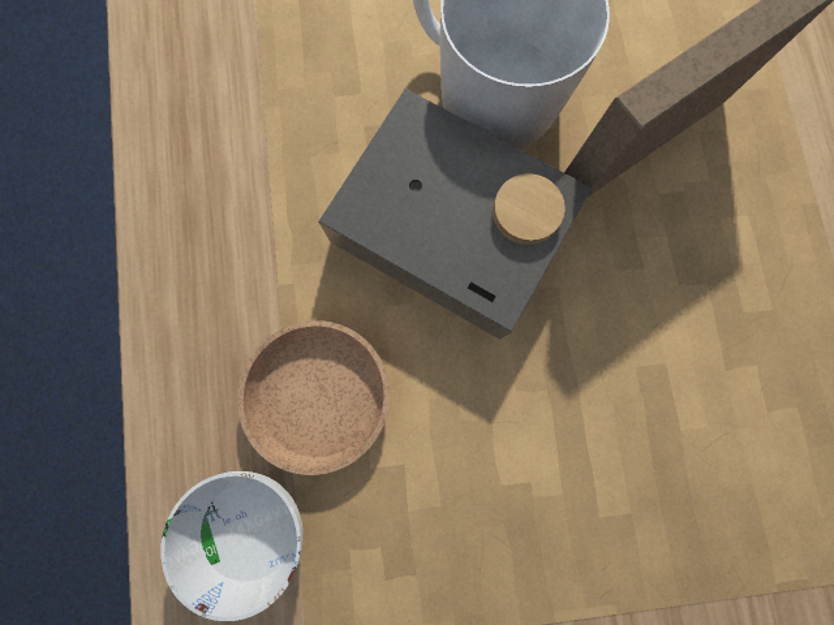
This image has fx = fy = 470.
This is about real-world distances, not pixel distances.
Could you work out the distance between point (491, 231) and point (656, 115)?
94 mm

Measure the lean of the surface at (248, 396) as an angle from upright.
18 degrees

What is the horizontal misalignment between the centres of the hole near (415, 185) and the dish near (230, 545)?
218 mm

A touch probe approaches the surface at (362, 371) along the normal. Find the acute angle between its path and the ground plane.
90 degrees

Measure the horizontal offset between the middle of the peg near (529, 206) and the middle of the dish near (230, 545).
240 mm

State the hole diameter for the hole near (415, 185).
7 mm

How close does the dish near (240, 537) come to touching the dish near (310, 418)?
7 mm

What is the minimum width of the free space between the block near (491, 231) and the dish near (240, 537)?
135 mm

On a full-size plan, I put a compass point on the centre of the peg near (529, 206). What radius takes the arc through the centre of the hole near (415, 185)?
65 mm

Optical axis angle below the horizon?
81 degrees

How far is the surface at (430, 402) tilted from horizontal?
0 degrees

